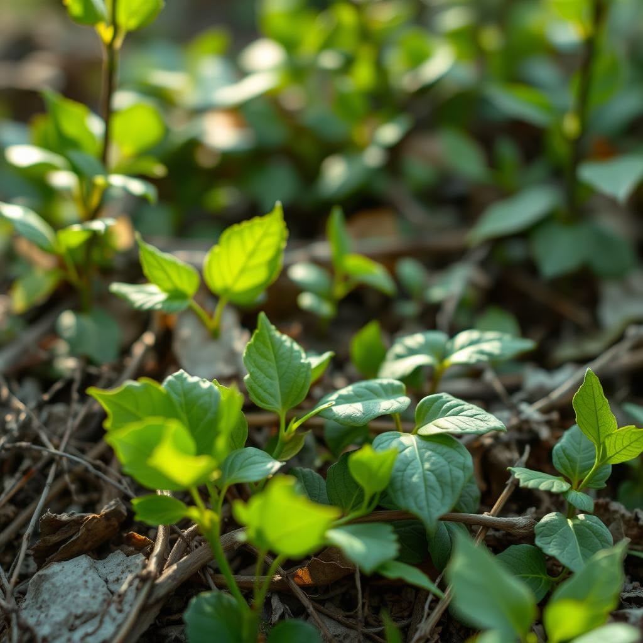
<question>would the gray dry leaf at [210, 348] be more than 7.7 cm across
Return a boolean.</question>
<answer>false</answer>
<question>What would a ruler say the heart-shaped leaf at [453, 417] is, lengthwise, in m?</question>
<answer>0.039 m</answer>
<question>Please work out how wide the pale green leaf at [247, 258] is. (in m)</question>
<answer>0.034 m</answer>
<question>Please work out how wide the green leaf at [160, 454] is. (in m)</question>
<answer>0.028 m</answer>
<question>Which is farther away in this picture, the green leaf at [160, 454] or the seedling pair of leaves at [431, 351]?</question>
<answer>the seedling pair of leaves</answer>
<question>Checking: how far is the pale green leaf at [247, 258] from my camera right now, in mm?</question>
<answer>476 mm</answer>
